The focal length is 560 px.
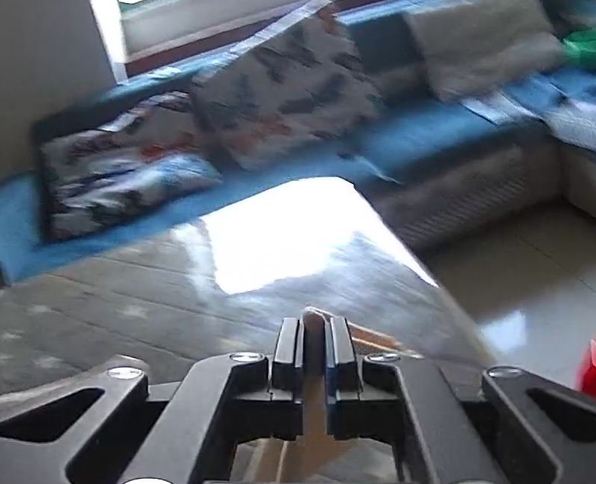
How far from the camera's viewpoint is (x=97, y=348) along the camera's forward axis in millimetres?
483

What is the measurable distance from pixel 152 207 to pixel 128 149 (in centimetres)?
30.2

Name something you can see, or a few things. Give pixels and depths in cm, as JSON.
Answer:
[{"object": "blue corner sofa", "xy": [462, 128], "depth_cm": 167.5}]

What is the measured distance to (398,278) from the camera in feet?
1.49

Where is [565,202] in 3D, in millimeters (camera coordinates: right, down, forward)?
(897, -123, 1726)

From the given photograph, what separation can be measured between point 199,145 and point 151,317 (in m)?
1.58

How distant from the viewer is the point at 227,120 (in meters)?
2.01

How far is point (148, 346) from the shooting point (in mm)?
467

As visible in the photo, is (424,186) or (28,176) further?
(28,176)

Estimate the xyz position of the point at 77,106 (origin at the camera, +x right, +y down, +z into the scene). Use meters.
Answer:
(-0.872, -0.520, 2.041)

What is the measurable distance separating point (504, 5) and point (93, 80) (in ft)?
5.55

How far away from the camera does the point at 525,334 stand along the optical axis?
129.4cm

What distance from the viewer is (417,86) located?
2.14 meters

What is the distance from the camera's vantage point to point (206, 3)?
2606 millimetres

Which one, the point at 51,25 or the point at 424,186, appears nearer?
the point at 424,186

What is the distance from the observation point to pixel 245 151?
6.437ft

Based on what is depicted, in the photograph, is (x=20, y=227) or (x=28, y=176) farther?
(x=28, y=176)

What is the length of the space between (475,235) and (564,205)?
0.34m
